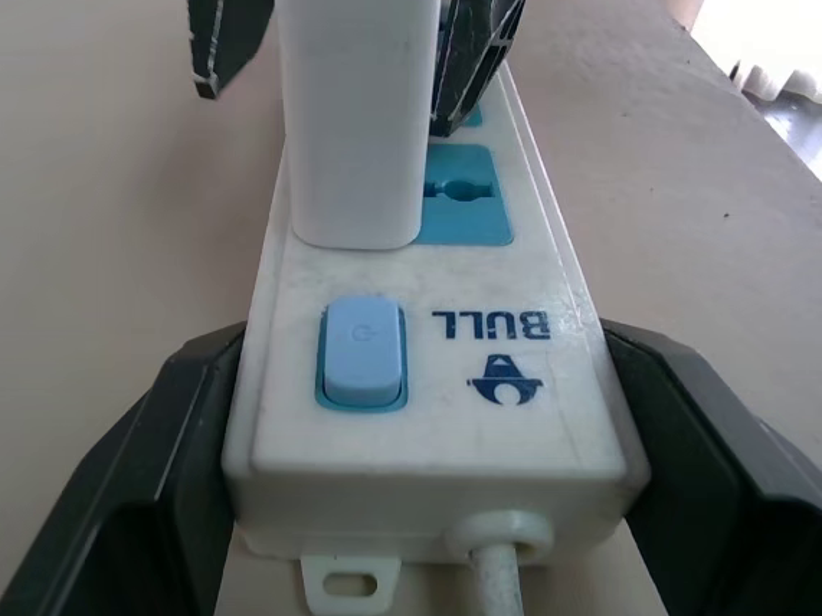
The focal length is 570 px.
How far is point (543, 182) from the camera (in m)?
0.121
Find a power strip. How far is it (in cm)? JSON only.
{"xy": [419, 366], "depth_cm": 8.5}
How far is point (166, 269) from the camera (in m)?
0.140
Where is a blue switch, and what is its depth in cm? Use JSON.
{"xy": [362, 356], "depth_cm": 8.2}
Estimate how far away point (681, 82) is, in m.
0.222
